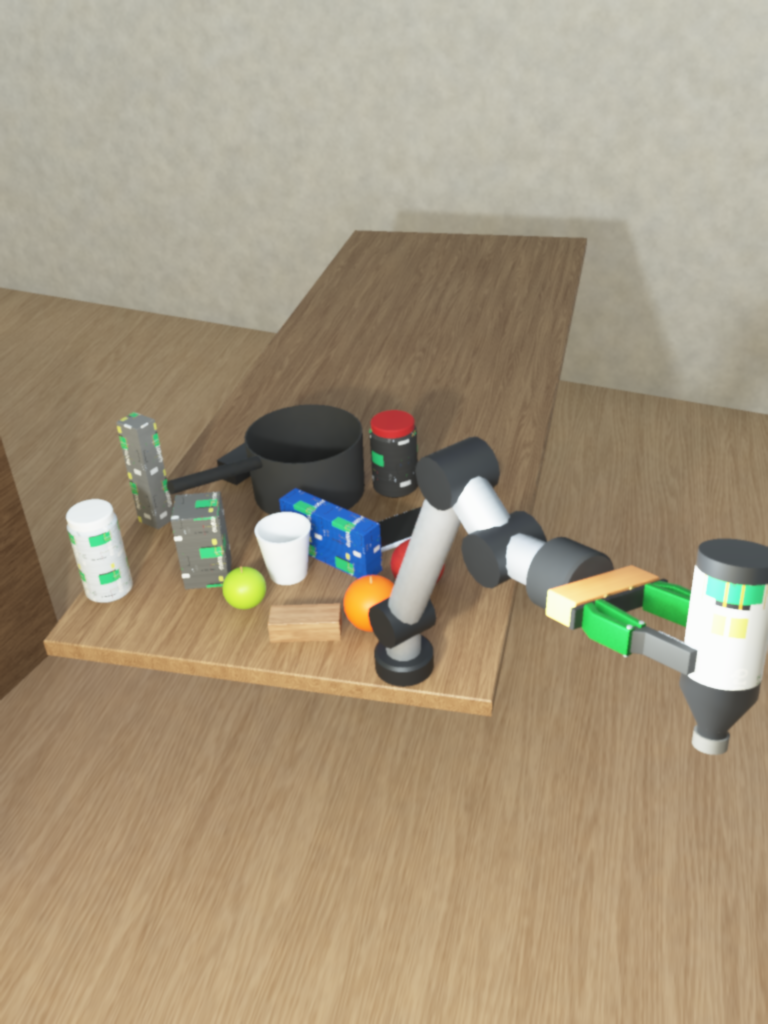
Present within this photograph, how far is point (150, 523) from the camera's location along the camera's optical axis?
1675mm

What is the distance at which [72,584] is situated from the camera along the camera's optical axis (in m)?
2.995

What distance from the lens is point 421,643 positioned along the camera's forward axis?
4.453 feet

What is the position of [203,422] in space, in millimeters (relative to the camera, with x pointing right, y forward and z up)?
(-684, 3780, 339)

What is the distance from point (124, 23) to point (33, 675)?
8.761ft

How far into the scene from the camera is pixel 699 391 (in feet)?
12.120

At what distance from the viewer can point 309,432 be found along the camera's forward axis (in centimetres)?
179.4

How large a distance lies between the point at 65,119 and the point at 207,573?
3.482 meters

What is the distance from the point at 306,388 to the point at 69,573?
133.6 centimetres

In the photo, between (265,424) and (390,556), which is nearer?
(390,556)

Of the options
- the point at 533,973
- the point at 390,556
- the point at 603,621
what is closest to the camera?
the point at 603,621

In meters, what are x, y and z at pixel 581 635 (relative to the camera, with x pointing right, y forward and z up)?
(0.535, 2.701, -0.334)

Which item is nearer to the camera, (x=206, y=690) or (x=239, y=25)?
(x=206, y=690)

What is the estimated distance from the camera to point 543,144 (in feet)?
11.348

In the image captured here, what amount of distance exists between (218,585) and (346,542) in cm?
21.0

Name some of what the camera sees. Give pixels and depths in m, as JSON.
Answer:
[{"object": "pot", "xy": [296, 445], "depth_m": 1.804}, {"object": "box", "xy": [145, 469], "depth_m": 1.603}]

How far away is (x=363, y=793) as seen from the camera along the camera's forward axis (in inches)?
90.42

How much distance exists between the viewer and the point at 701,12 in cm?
303.5
